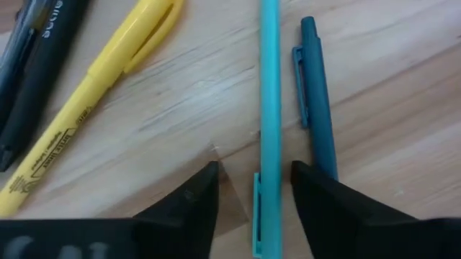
Input: To set a cup at the far right of the pair in the image, next to which object should it go, the yellow pen near (x=108, y=79) or the darker teal pen near (x=316, y=101)?
A: the yellow pen B: the darker teal pen
Output: B
Input: If this photo were flipped vertically, top to bottom, would the light blue pen near (x=269, y=108) be on the left or right side of the yellow pen near (x=108, y=79)?
A: left B: right
Output: B
